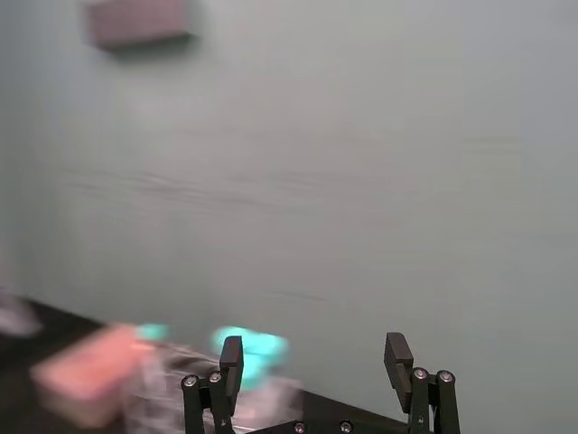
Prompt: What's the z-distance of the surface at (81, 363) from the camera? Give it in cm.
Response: 49.1 centimetres

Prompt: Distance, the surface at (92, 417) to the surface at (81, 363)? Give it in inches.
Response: 3.4 inches

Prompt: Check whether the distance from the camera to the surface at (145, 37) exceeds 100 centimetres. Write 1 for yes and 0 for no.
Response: 0

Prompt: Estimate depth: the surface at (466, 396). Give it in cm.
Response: 52.2 centimetres

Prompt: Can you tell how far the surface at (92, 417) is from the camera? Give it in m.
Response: 0.433 metres

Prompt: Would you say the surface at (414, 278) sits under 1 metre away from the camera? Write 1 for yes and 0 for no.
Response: 1

